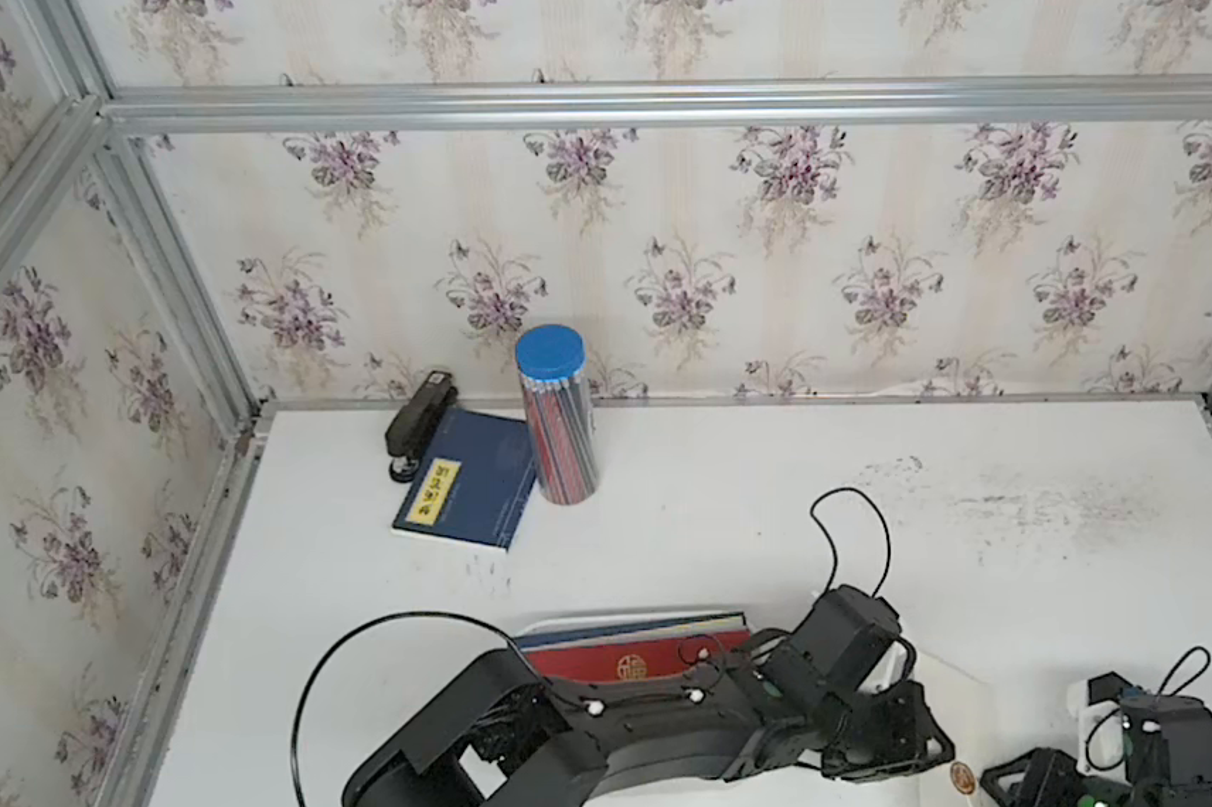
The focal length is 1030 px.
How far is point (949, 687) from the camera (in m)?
0.98
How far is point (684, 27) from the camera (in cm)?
94.8
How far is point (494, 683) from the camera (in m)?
0.55
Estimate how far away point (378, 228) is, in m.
1.09
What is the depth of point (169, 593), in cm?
111.4
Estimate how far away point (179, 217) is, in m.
1.07
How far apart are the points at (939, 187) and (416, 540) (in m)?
0.66
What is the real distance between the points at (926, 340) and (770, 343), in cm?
18.4
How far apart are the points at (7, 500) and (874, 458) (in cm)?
84.3
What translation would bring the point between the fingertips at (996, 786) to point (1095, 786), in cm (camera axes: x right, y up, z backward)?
4.5, 3.1, 11.2
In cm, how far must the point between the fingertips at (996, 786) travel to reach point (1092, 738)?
13.2
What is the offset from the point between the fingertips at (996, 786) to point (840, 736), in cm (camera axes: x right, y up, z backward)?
-15.6, 7.4, 13.3
